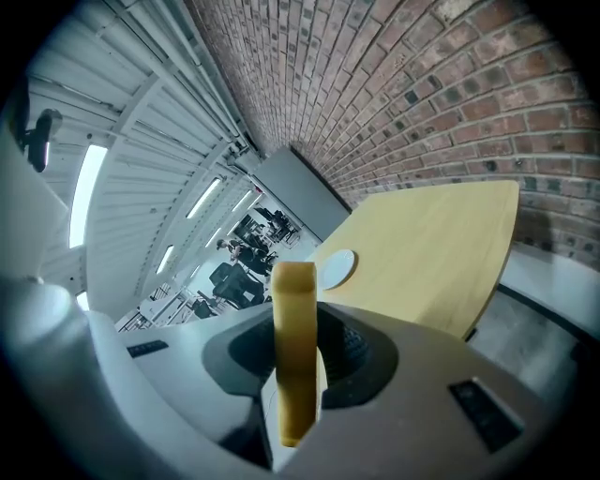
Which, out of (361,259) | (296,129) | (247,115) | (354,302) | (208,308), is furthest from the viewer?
(208,308)

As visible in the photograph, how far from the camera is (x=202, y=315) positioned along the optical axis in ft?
9.694

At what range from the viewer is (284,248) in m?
4.342

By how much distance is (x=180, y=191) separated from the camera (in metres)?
2.577

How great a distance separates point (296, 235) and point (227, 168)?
2.843 metres

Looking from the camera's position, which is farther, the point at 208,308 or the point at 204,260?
the point at 204,260

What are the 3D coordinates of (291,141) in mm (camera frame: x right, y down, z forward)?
(-119, -1053, 1388)

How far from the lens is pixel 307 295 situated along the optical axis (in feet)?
0.278

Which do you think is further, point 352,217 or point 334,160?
point 334,160

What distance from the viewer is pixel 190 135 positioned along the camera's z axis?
1.690 metres

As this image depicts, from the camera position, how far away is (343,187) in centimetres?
138.9

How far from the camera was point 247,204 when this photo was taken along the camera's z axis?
4.161 meters

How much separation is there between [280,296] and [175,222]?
427.3 centimetres

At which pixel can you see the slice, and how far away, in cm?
(294,308), 8.2 cm

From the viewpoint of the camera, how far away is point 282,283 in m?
0.085

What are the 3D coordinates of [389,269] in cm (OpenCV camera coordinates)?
(19.4, 7.2, 28.2)

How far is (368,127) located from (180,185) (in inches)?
139.78

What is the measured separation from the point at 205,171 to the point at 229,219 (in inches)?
71.52
